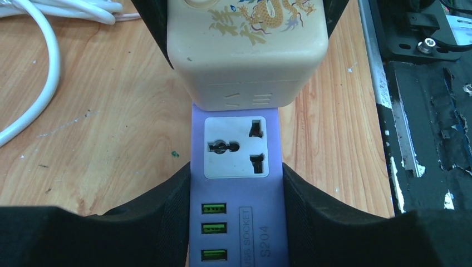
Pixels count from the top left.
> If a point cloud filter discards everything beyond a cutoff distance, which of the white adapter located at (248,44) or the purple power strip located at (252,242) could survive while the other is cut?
The white adapter.
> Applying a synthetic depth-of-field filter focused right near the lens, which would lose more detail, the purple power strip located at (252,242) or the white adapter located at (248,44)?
The purple power strip.
